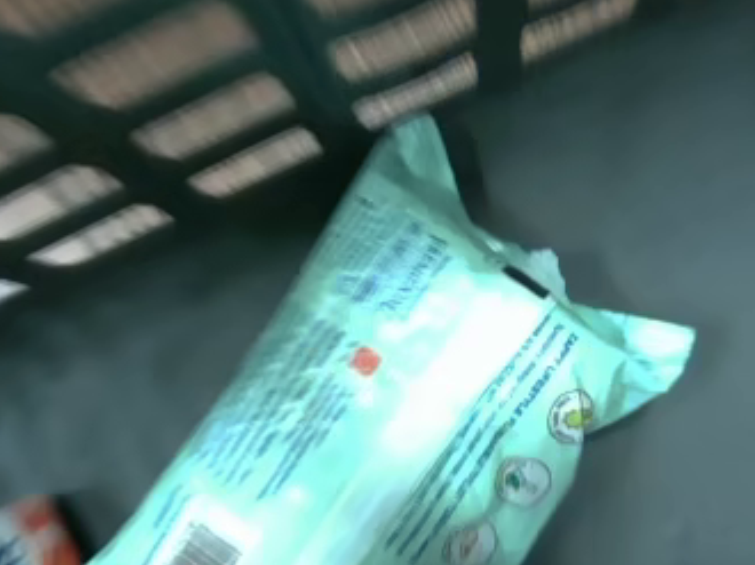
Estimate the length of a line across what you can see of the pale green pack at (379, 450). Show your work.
Physical span ≈ 7.6 cm
Opposite edges: (249, 354), (525, 559)
Apparent span = √((525 - 249)² + (559 - 354)²) = 344 px
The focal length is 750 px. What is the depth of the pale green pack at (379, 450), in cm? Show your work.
Distance = focal length · physical span / apparent span = 750 · 7.6 / 344 = 16.6 cm
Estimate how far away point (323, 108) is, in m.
0.142
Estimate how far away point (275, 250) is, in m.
0.180
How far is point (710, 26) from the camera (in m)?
0.175
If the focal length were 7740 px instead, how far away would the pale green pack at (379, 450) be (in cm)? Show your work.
Distance = focal length · physical span / apparent span = 7740 · 7.6 / 344 = 171.0 cm
